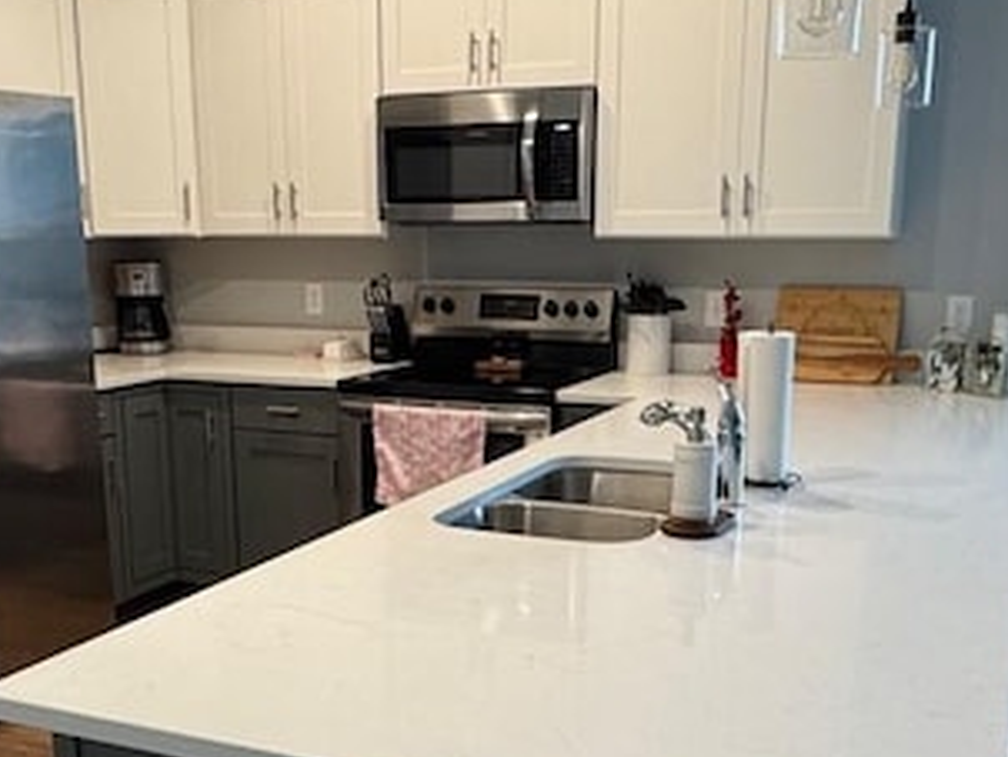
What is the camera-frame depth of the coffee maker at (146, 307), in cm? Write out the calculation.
Opposite edges: (139, 261), (145, 353)
Real span across the view ≈ 37.3 cm
Span in pixels = sqrt((145 - 139)^2 + (353 - 261)^2) = 92 px
Focal length ≈ 1220 px
Distance from the camera = focal length * real span / span in pixels = 1220 * 37.3 / 92 = 494.6 cm
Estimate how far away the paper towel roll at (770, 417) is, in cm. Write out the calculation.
Opposite edges: (768, 329), (763, 486)
Real span across the view ≈ 29.7 cm
Span in pixels = sqrt((768 - 763)^2 + (486 - 329)^2) = 157 px
Distance from the camera = focal length * real span / span in pixels = 1220 * 29.7 / 157 = 230.8 cm
